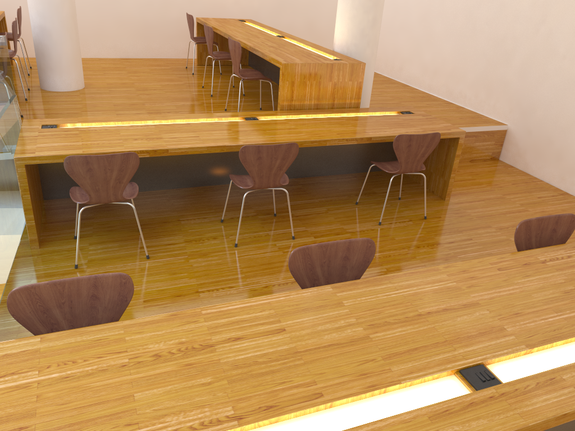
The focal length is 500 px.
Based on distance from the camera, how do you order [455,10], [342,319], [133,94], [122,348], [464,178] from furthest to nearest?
1. [455,10]
2. [133,94]
3. [464,178]
4. [342,319]
5. [122,348]

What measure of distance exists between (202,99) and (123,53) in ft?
7.87

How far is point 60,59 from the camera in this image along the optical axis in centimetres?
492

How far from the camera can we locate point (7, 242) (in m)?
2.83

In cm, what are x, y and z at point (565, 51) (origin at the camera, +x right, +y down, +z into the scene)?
(248, -146, 443)

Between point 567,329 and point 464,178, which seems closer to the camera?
point 567,329

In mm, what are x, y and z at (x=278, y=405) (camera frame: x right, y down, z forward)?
(-25, 517, 1354)

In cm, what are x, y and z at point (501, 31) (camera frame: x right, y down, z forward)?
(218, -188, 508)

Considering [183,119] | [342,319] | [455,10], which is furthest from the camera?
[455,10]

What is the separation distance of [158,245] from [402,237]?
1692 millimetres

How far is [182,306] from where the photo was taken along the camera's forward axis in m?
2.68

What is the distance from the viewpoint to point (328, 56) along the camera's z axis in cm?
452

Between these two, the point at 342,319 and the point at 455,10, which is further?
the point at 455,10

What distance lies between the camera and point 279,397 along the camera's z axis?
138 cm

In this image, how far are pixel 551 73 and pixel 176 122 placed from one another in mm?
3431

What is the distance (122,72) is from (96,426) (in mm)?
5520

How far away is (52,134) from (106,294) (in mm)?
1893

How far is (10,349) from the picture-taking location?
1470 millimetres

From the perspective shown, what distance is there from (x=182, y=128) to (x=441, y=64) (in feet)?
12.4

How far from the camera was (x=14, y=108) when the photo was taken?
128 inches

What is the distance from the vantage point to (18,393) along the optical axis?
1327 mm

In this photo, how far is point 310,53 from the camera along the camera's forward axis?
14.8 ft

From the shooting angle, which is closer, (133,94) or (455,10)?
(133,94)
